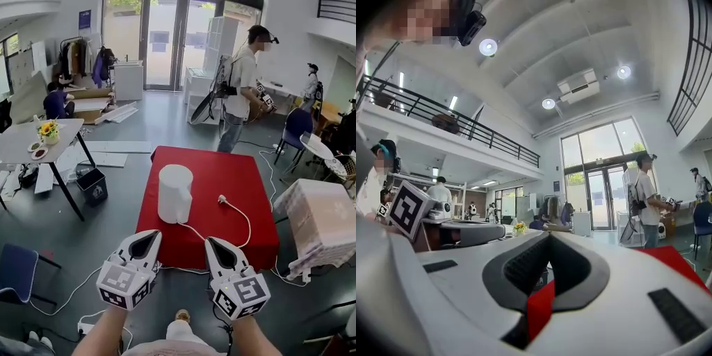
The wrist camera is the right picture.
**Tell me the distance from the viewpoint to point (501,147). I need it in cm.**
Around 374.4 cm.

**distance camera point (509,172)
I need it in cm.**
The depth is 376.4 cm.

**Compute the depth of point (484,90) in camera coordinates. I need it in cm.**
It's roughly 336.4 cm from the lens.

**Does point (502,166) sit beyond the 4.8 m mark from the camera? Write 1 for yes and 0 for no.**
0

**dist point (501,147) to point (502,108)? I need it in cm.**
Close to 174.8 cm.

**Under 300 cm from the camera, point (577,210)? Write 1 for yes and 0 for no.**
0

